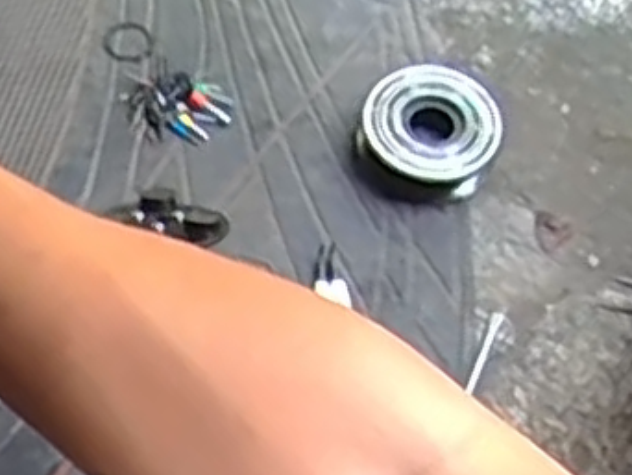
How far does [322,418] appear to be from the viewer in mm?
312

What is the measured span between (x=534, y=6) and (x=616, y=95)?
0.12 metres

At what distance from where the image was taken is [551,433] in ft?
2.46

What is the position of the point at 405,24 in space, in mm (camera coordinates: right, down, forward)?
(78, -186, 955)

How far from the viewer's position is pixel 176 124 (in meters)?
0.86

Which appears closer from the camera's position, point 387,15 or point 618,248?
point 618,248

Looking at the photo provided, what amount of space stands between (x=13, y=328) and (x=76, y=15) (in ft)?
2.05

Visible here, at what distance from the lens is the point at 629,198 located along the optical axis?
86.1 cm

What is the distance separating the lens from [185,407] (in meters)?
0.32

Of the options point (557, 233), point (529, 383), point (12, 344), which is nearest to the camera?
point (12, 344)

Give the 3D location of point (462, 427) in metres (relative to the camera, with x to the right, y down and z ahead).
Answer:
(0.043, 0.056, 0.315)

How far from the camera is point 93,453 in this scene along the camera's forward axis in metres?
0.34

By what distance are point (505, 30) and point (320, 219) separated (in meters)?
0.27

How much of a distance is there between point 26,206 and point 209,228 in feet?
1.28

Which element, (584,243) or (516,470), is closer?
(516,470)

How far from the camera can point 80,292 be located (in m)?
0.34

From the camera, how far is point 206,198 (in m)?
0.84

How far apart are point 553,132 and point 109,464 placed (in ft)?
2.04

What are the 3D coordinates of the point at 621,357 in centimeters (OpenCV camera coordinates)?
(21.8, 8.6, 77.9)

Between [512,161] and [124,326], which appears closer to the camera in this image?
[124,326]

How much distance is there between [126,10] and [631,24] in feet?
1.44

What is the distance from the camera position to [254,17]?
93.1 centimetres

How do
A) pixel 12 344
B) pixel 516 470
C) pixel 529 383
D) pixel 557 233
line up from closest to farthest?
1. pixel 516 470
2. pixel 12 344
3. pixel 529 383
4. pixel 557 233
